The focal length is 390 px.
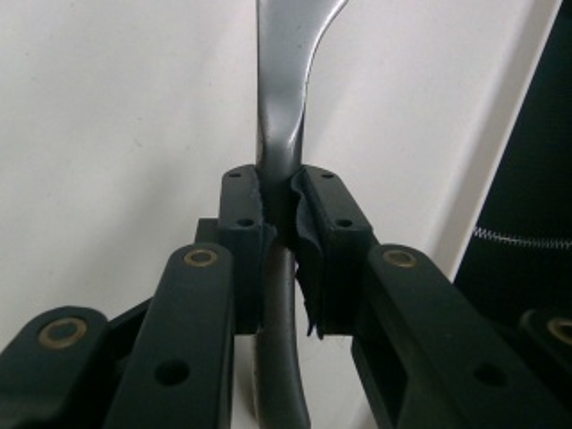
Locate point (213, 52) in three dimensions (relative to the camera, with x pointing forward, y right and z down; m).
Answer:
(0.139, -0.027, -0.059)

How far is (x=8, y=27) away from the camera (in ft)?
0.37

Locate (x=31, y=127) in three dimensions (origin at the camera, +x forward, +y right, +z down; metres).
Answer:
(0.114, -0.080, -0.027)

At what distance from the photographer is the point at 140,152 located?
127 millimetres

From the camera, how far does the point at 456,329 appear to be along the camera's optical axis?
0.06 m

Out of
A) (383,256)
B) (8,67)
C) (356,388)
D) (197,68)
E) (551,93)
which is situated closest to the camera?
(383,256)

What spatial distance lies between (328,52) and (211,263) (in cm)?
11.7

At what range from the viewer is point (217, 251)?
0.252 feet

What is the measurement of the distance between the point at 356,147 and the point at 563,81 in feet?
0.45

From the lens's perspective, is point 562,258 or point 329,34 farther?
point 562,258

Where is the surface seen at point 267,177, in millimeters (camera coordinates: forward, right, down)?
(103, -5, -10)

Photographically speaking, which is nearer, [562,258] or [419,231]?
[419,231]

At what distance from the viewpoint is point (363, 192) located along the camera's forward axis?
0.16 m

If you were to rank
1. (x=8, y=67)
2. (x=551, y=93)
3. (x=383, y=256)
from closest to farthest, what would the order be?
1. (x=383, y=256)
2. (x=8, y=67)
3. (x=551, y=93)

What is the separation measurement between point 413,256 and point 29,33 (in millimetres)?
130

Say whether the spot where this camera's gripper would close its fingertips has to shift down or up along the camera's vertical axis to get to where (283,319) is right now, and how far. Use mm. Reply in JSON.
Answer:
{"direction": "down", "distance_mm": 20}

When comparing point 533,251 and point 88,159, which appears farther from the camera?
point 533,251

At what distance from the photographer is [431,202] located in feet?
0.58

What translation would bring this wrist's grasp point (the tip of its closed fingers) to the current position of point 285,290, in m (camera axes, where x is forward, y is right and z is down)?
(-0.012, 0.000, 0.013)

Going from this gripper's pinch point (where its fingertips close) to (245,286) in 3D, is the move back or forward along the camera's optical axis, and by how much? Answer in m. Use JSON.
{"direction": "back", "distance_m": 0.032}

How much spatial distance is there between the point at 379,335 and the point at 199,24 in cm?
12.1

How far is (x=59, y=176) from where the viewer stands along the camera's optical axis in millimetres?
117

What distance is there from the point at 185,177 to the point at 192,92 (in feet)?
0.10

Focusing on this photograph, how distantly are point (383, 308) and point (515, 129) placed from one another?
184 mm

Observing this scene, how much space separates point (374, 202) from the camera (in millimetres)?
165

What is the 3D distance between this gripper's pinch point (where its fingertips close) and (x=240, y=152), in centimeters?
4.4

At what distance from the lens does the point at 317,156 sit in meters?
0.15
